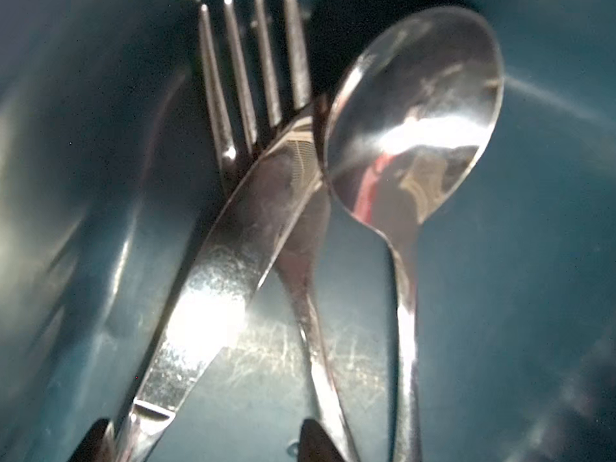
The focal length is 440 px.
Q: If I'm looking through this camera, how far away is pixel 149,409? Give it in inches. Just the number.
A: 4.4
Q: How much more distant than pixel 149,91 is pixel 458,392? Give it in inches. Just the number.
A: 2.3
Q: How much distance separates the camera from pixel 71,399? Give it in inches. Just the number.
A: 4.1
